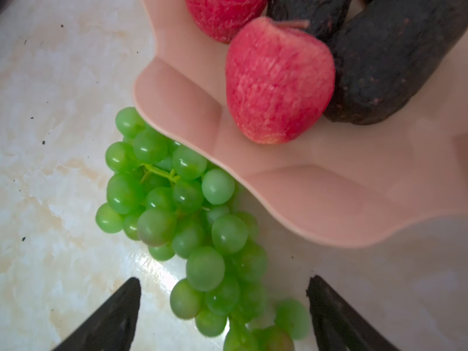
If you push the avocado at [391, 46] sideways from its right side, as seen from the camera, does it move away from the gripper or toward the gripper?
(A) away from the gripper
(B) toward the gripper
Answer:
B
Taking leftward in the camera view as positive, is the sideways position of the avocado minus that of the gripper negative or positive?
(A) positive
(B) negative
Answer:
B
